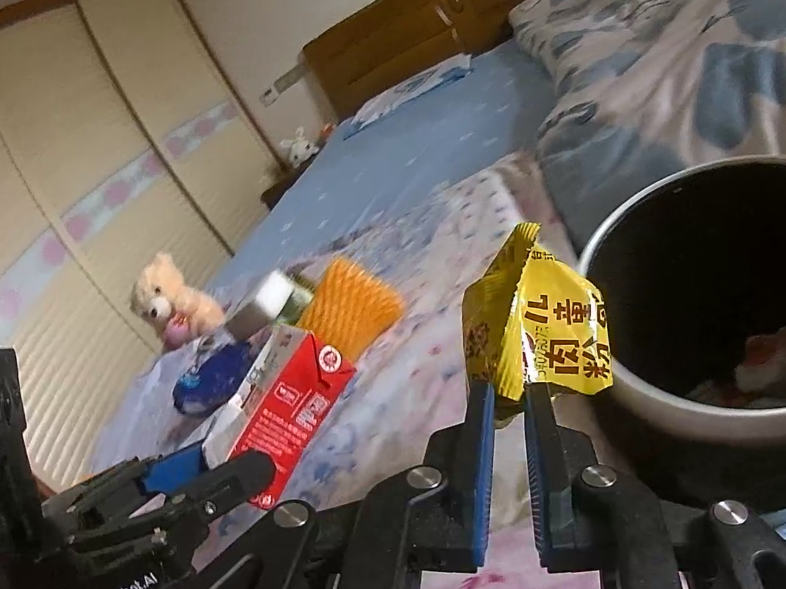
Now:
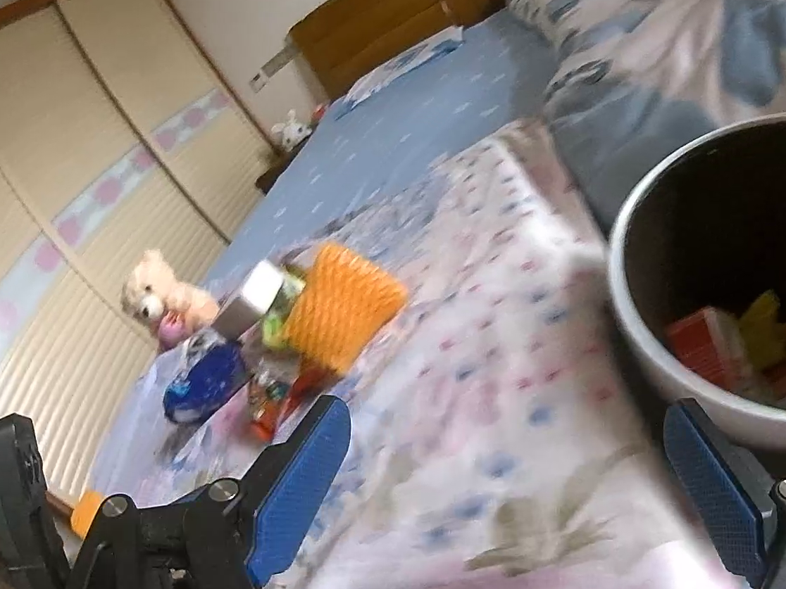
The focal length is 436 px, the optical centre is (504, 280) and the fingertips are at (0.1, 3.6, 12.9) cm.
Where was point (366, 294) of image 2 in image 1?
[369, 304]
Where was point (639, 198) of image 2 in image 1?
[607, 230]
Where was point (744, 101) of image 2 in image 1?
[713, 144]
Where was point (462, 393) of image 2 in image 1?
[446, 390]
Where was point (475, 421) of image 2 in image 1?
[456, 413]
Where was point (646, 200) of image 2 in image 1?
[613, 232]
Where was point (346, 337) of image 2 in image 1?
[348, 341]
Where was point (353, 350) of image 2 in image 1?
[355, 352]
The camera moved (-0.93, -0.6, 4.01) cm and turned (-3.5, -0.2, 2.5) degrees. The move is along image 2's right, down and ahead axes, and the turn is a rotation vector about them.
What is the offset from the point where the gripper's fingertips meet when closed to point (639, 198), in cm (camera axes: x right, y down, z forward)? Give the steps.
In image 1: (607, 230)
Lens distortion: too large to triangulate
Depth ≈ 22.6 cm
Right of the camera ≈ 7.4 cm
Down from the camera ≈ -4.5 cm
From the fingertips = (right, down, depth) - fingertips = (7.4, -4.5, 22.6) - (0.1, 3.6, 12.9) = (7.3, -8.1, 9.7) cm
Between the fingers? no
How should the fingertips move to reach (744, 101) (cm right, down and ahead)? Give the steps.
In image 1: (713, 144)
Lens distortion: too large to triangulate
Depth ≈ 25.7 cm
Right of the camera ≈ 17.2 cm
Down from the camera ≈ -12.8 cm
From the fingertips = (right, down, depth) - fingertips = (17.2, -12.8, 25.7) - (0.1, 3.6, 12.9) = (17.1, -16.4, 12.8) cm
Between the fingers? no
